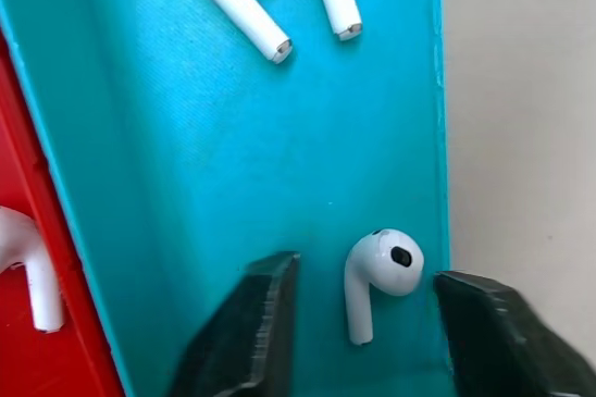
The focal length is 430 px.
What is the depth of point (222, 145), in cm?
10.2
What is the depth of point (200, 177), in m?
0.104
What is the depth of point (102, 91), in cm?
9.4
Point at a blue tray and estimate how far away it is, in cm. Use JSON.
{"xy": [213, 156], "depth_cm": 10.3}
